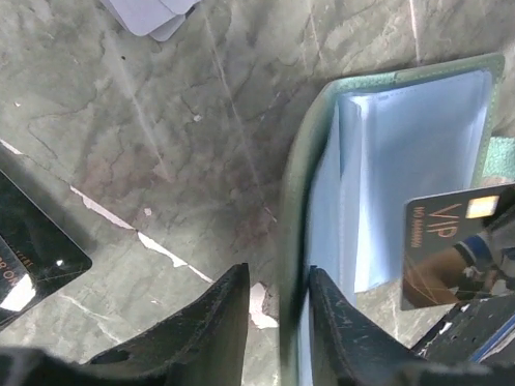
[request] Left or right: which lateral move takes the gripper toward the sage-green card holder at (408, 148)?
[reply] Right
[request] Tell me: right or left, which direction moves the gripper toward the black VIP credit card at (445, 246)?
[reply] Right
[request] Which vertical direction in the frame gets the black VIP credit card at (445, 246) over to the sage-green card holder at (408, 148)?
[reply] Up
